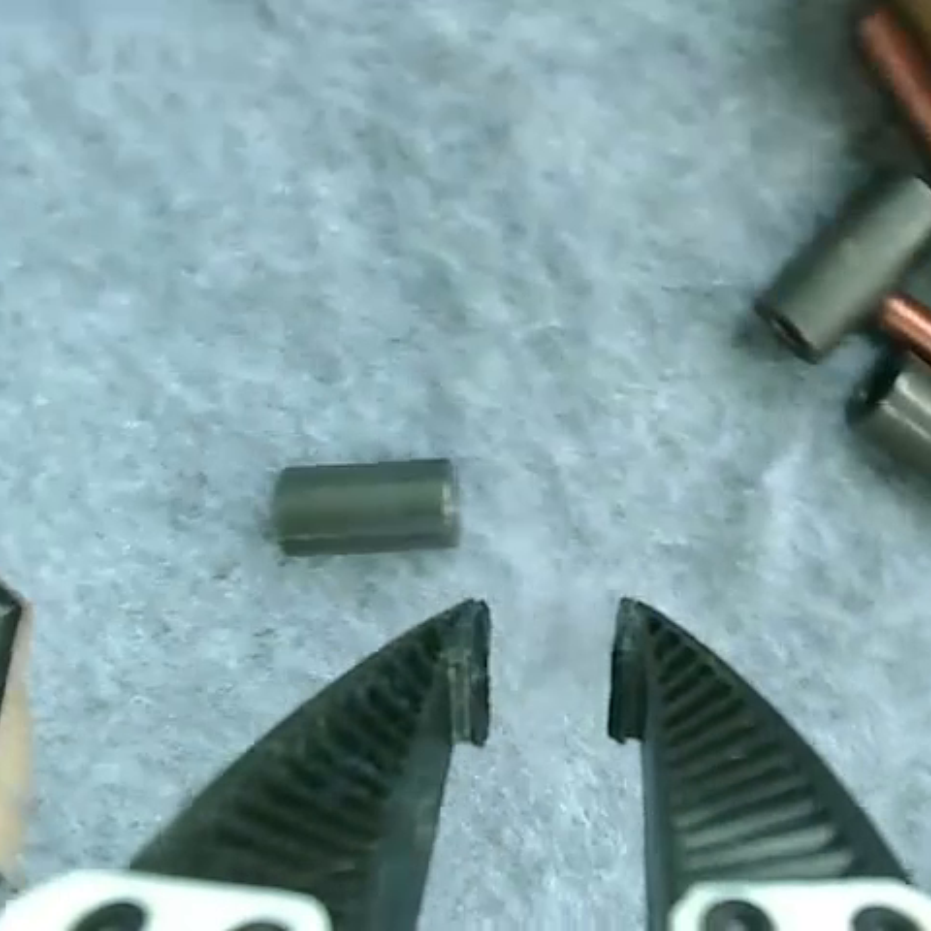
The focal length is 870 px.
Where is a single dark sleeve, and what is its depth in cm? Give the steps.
Location: (365, 505)
Edges: (269, 513), (457, 502)
Size in pixels = √((457 − 269)² + (513 − 502)²) = 188 px
Real size ≈ 3.7 cm
Distance = focal length × real size / size in pixels = 870 × 3.7 / 188 = 17.1 cm
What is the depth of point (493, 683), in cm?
18.4
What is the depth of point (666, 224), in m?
0.170
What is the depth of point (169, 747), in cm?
18.6
